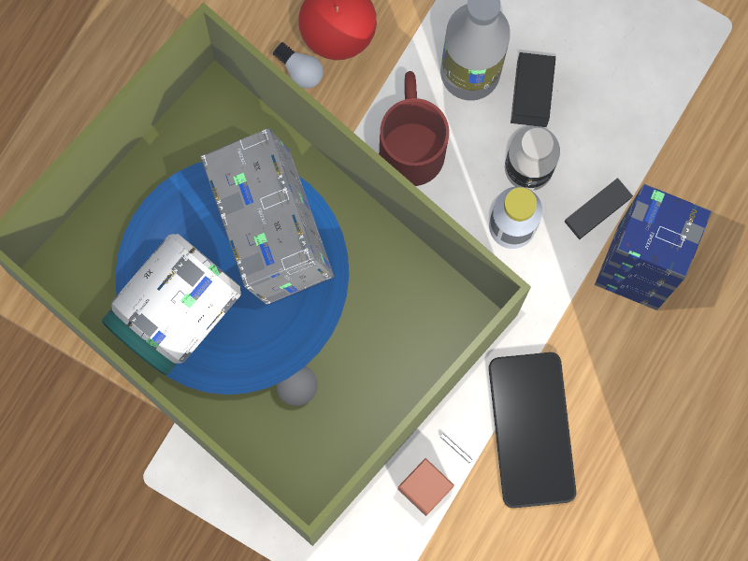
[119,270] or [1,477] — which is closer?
[119,270]

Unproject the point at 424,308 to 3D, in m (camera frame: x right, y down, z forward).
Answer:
(0.050, 0.027, 2.183)

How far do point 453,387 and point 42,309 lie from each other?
40.7 cm

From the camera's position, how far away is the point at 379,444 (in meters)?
2.160

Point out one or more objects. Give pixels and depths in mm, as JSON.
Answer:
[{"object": "block", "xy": [425, 486], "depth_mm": 2119}, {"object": "ball", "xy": [298, 387], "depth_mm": 2129}]

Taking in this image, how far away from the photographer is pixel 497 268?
202.6 cm

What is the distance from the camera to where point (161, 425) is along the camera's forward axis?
3054mm

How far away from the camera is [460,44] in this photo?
207.0cm

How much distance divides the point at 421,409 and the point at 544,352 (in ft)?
0.717

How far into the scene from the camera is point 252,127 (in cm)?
221.2

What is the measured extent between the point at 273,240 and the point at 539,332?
296mm

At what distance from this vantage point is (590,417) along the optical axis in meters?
2.170

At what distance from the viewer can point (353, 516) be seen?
2151mm

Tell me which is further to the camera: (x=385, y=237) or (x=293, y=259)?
(x=385, y=237)

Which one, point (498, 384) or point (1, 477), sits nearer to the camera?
point (498, 384)

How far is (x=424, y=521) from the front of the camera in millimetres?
2151

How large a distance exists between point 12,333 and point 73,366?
96mm

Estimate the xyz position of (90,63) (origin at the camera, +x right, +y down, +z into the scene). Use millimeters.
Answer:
(-282, -216, 2224)
